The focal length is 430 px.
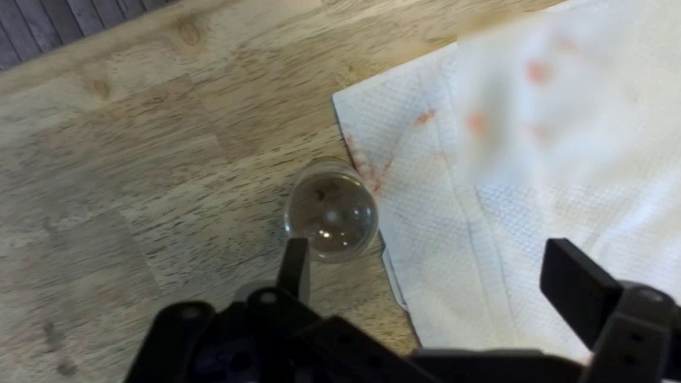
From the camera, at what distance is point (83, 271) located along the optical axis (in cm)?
30.9

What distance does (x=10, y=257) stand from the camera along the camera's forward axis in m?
0.305

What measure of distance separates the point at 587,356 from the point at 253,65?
0.330m

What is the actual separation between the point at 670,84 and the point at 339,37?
233 mm

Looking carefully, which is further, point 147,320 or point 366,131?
point 147,320

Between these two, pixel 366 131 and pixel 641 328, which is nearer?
pixel 641 328

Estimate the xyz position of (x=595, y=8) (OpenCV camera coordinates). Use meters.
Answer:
(0.171, -0.123, 0.292)

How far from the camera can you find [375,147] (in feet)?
0.978

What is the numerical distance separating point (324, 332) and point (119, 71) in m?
0.266

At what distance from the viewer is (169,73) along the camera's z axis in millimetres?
290

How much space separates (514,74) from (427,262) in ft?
0.469

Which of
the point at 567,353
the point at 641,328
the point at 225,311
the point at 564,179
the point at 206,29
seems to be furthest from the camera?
the point at 567,353

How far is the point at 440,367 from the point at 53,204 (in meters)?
0.304

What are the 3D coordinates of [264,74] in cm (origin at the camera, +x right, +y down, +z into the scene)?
(-5.0, -7.8, 29.2)

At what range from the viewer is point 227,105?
0.295 metres

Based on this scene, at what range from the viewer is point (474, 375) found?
88mm

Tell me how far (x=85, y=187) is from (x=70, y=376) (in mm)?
142

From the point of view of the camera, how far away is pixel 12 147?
29.4 cm

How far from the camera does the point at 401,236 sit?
1.013 feet

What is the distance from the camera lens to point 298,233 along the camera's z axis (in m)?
0.201

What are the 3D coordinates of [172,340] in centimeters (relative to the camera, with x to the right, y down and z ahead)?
(-3.8, 3.3, 9.7)

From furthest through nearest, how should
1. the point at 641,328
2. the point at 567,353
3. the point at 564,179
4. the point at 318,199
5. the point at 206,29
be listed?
the point at 567,353
the point at 564,179
the point at 206,29
the point at 318,199
the point at 641,328

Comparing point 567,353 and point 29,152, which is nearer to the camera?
point 29,152
